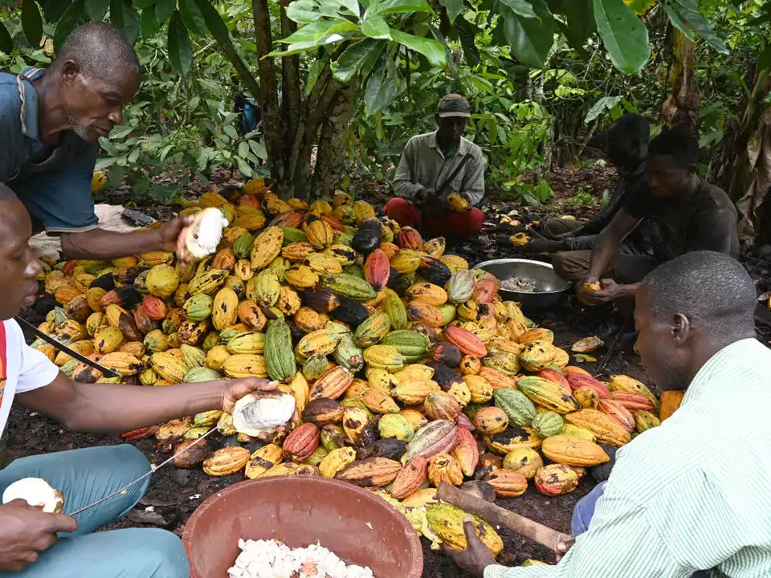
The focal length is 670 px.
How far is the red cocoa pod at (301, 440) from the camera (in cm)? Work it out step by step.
Endpoints: (301, 424), (301, 462)
True size ~ 16.1 cm
Apparent size = 462 - 424 = 38 px
Distance from the camera = focal length * true size / apparent size = 670 * 16.1 / 38 = 283.9 cm
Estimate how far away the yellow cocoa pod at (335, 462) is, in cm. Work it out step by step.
Endpoints: (319, 474), (352, 447)
True size ~ 17.1 cm
Apparent size = sqrt((352 - 319)**2 + (474 - 447)**2) = 43 px
Distance from the camera = focal length * true size / apparent size = 670 * 17.1 / 43 = 266.4 cm
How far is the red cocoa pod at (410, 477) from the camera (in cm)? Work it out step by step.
Endpoints: (426, 459), (393, 498)
True size ~ 19.9 cm
Apparent size = sqrt((426 - 393)**2 + (498 - 459)**2) = 51 px
Distance from the camera = focal length * true size / apparent size = 670 * 19.9 / 51 = 261.4 cm
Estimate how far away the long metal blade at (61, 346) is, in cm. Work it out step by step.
Endpoints: (15, 319), (115, 377)
True size ~ 42.4 cm
Apparent size = sqrt((115 - 15)**2 + (377 - 319)**2) = 116 px
Distance from the camera = focal length * true size / apparent size = 670 * 42.4 / 116 = 244.9 cm
